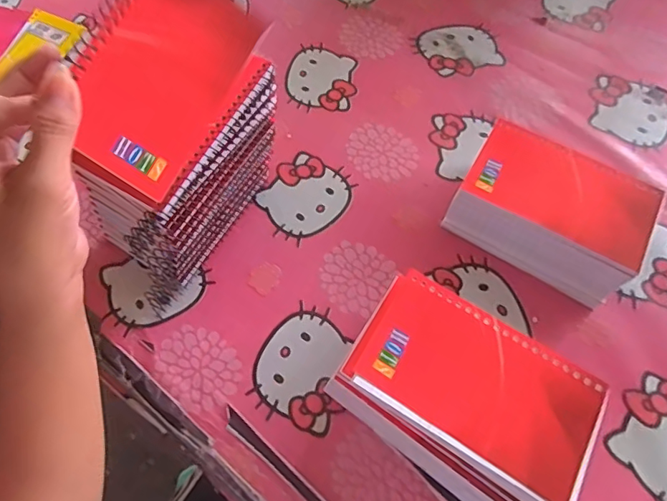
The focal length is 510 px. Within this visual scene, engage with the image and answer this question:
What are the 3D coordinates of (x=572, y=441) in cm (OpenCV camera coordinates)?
(13.3, 10.7, 33.5)

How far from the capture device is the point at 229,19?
0.288 meters

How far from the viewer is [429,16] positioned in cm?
57.0

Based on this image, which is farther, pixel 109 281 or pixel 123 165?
pixel 109 281

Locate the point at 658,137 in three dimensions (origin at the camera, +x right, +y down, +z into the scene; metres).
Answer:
(0.300, -0.110, 0.528)

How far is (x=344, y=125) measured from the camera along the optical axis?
1.639 feet

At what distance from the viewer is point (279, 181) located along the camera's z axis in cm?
46.6

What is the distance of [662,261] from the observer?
0.474 m

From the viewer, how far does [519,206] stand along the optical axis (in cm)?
41.7

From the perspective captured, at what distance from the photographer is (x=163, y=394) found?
37.7cm

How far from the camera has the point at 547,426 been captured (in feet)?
1.102

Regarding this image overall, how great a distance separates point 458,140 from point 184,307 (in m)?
0.301

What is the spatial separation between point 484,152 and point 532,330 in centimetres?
14.5

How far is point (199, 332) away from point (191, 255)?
61 millimetres

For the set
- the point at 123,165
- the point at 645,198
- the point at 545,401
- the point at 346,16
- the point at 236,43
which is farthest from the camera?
the point at 346,16

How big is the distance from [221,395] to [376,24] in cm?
42.0

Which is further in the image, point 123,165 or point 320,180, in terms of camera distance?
point 320,180

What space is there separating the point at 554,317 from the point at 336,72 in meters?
0.301

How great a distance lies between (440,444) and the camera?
1.074 ft

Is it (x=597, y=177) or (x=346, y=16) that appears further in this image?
(x=346, y=16)

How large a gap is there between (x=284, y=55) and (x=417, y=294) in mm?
311

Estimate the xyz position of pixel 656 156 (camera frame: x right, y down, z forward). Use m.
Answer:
(0.294, -0.091, 0.521)

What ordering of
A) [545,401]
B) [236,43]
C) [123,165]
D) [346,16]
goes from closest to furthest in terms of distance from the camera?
[123,165] → [236,43] → [545,401] → [346,16]
